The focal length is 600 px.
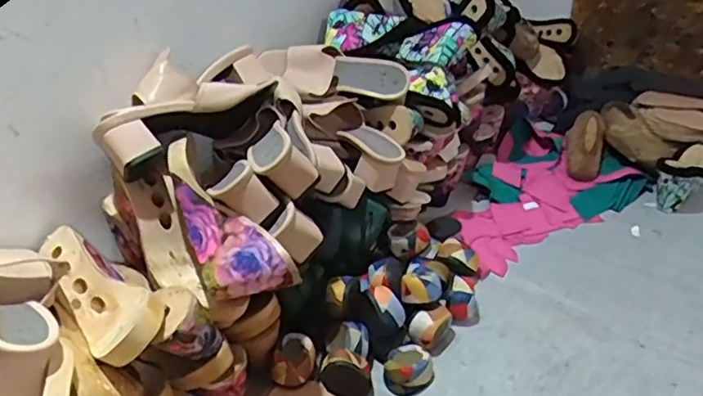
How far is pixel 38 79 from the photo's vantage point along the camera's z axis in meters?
0.641

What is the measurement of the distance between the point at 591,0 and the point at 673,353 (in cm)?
66.3

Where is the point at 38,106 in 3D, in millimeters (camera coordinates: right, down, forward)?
(-338, -98, 649)

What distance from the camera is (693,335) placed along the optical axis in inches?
30.92

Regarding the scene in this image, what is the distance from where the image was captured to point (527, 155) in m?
1.143

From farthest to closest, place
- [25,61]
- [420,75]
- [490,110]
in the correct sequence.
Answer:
1. [490,110]
2. [420,75]
3. [25,61]

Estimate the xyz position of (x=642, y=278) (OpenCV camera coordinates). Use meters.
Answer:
(0.420, 0.116, 0.868)

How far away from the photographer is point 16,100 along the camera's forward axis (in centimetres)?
63.0

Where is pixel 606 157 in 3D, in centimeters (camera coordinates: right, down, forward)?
(46.0, -7.3, 109.0)

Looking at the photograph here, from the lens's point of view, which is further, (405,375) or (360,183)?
(360,183)

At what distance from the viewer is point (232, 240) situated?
65.1 cm

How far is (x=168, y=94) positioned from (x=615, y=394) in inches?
25.01

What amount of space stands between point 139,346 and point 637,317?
63.4 cm

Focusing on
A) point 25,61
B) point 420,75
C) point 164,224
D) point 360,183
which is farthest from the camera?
point 420,75

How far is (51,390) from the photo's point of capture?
486 millimetres

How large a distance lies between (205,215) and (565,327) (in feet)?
1.632

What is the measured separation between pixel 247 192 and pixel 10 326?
0.852 feet

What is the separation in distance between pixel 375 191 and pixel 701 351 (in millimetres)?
462

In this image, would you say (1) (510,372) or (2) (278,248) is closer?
(2) (278,248)

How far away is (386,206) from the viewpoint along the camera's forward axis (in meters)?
0.862

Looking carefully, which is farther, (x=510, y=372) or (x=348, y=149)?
(x=348, y=149)

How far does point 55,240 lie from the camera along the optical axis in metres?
0.689

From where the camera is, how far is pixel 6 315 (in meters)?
0.520
